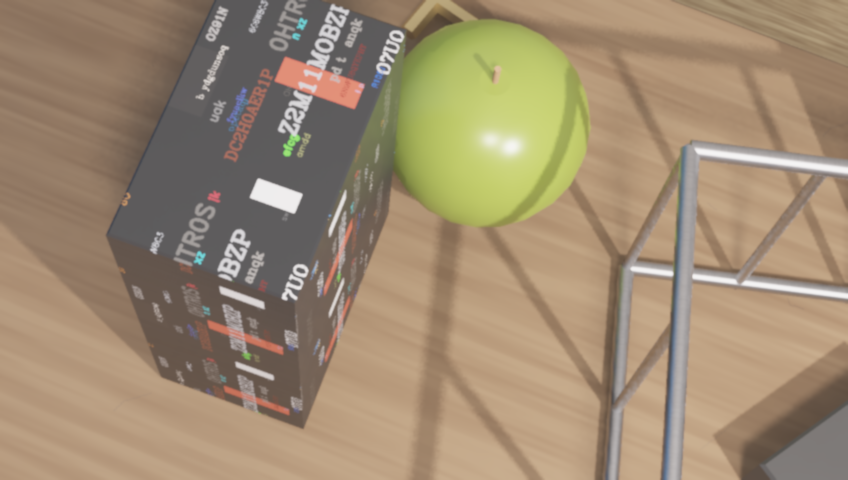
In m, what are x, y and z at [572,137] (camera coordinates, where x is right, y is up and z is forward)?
(0.056, 0.039, 0.586)

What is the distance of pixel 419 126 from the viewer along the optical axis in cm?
57.9

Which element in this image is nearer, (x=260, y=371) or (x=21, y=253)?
(x=260, y=371)

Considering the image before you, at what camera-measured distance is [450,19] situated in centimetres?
66.3

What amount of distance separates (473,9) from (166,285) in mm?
242

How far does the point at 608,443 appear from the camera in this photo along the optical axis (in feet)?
1.968

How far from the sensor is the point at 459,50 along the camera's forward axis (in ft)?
1.909

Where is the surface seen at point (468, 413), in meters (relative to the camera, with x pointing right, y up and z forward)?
(0.017, -0.068, 0.608)

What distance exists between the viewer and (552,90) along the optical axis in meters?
0.580

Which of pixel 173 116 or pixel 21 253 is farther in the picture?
pixel 21 253

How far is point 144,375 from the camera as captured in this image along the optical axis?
23.84 inches

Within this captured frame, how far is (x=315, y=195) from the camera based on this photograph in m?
0.463

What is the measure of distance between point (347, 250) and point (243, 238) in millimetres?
84

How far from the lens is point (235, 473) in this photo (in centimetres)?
59.4

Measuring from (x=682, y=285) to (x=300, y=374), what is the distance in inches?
5.22

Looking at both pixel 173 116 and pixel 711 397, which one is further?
pixel 711 397

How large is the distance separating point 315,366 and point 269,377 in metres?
0.026
